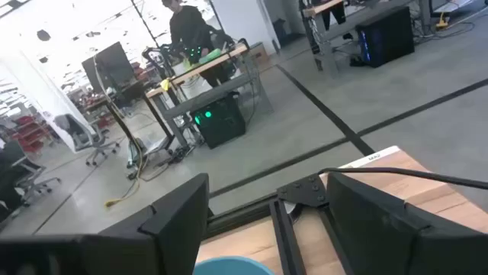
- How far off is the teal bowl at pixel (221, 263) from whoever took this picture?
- 8.7 inches
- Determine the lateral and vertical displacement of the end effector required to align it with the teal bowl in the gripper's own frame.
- 1.2 inches to the left; 4.9 inches down
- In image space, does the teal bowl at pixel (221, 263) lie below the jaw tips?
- yes
